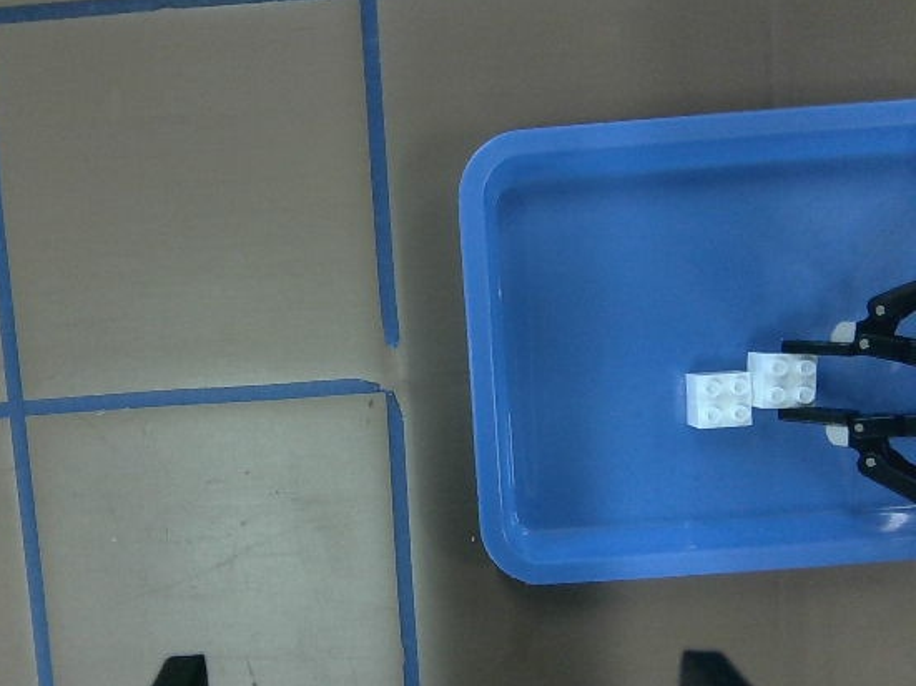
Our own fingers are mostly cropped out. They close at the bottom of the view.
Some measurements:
Operator: What's the lateral misalignment of the white block at (719, 397) relative to the jaws (inches)?
Robot: 7.2 to the right
Operator: Could you estimate how far the white block at (719, 397) is from the camera (inches)?
Robot: 18.1
Operator: Looking through the gripper camera, what's the vertical distance between the gripper's aim line and the white block at (719, 397) (inches)?
Robot: 0.6 up
